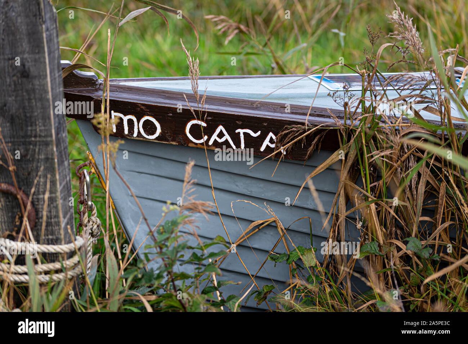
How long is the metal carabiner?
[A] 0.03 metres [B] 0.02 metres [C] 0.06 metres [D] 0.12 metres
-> D
